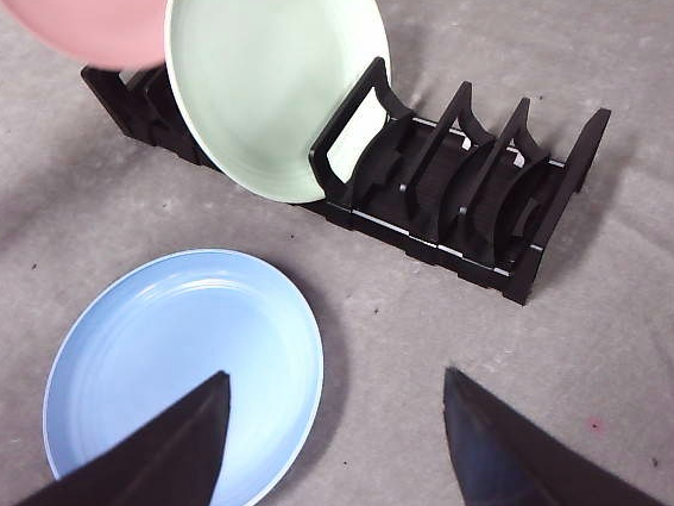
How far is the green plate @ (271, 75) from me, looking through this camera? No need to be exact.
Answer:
~41 cm
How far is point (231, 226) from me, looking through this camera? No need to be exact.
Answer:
~45 cm
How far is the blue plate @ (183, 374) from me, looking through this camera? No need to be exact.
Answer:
~39 cm
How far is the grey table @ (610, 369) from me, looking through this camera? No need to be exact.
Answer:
~35 cm
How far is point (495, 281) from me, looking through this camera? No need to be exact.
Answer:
~38 cm
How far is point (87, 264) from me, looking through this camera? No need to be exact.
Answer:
~46 cm
